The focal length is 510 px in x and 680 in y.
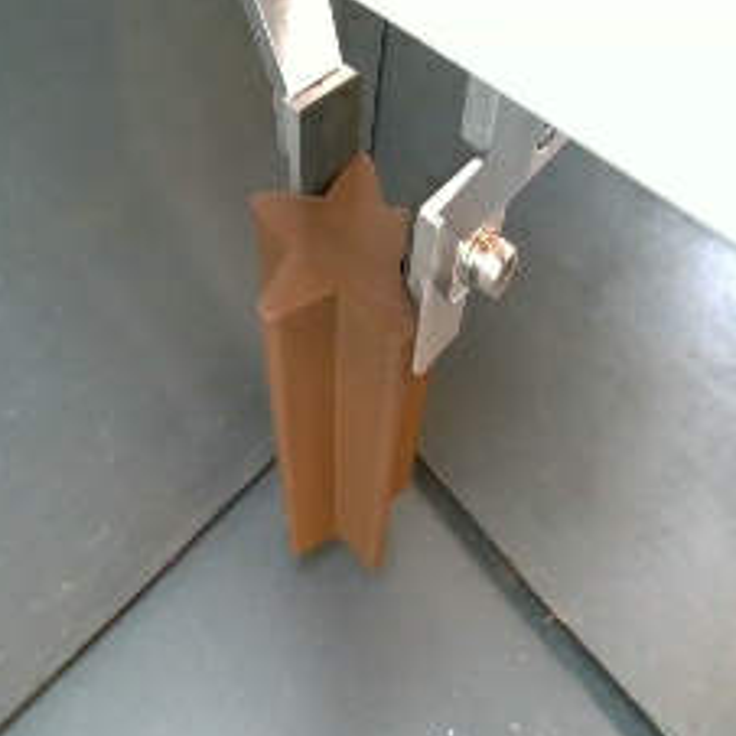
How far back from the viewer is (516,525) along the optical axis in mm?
214

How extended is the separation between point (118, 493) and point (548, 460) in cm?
17.0

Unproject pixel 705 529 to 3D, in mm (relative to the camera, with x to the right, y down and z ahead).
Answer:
(120, 43, 187)

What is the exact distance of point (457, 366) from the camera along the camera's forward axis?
22.8cm

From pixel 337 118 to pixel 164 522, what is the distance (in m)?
0.136

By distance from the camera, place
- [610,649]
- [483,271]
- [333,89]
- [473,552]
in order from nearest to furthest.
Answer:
[483,271], [333,89], [610,649], [473,552]

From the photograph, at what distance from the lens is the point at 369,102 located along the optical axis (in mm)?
248

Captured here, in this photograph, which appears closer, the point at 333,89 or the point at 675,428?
the point at 333,89

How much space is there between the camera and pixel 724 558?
0.184m

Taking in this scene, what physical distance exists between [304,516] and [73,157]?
0.413 feet

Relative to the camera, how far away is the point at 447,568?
8.73 inches

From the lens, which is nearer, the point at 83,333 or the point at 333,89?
the point at 333,89

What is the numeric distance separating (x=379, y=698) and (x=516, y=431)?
0.098 m

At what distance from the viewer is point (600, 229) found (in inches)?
8.15

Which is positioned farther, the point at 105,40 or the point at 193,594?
the point at 193,594

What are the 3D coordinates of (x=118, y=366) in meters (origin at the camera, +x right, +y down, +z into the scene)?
(-0.094, 0.000, 0.188)

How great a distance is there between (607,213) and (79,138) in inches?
7.86

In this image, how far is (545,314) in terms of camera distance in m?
0.214

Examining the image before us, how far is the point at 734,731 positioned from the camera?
7.11 inches

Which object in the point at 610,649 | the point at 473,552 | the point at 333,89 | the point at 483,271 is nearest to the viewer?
the point at 483,271

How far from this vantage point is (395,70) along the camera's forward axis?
0.813 feet

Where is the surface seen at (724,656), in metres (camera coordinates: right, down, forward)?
(0.125, 0.076, 0.183)

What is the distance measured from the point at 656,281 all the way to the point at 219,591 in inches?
7.65
